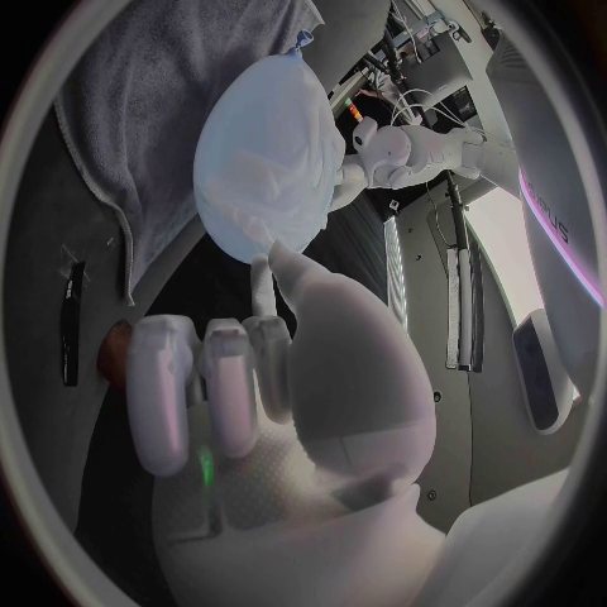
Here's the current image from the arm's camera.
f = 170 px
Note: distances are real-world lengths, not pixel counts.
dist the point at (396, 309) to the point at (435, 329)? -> ~467 millimeters.
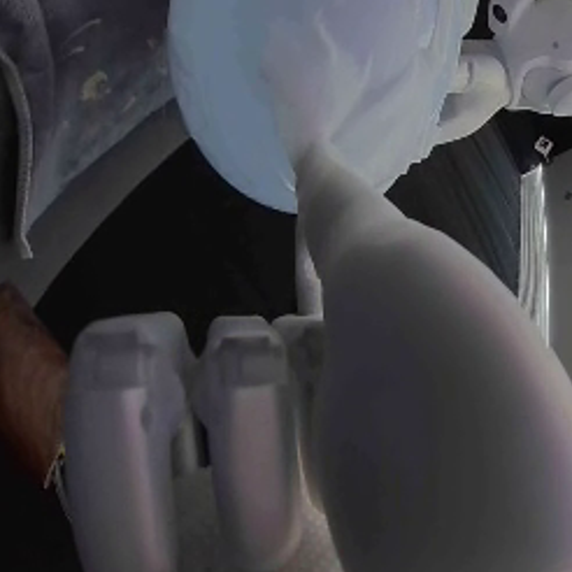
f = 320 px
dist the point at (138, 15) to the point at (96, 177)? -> ~151 millimeters.
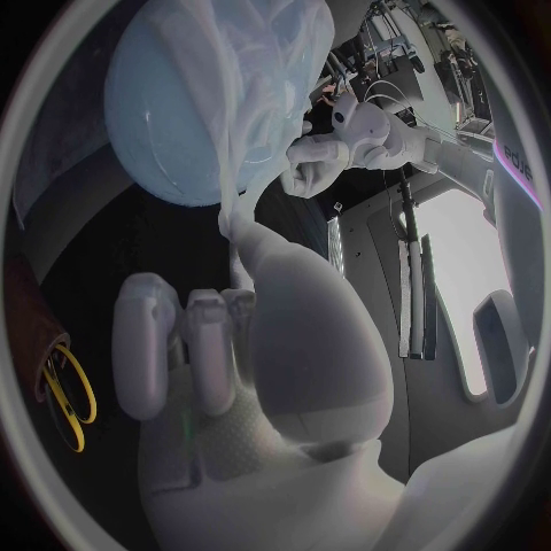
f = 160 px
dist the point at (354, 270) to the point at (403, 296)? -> ~1318 millimeters.
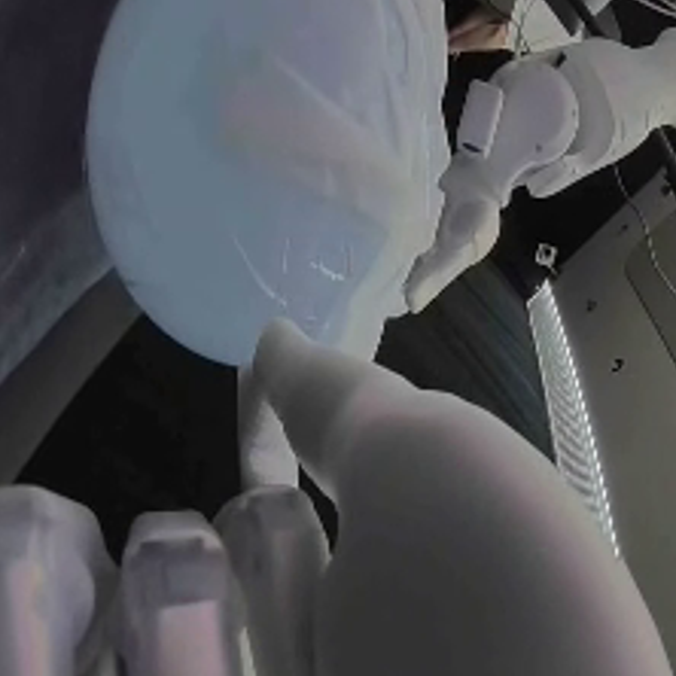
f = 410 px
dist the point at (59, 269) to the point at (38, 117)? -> ~99 millimeters.
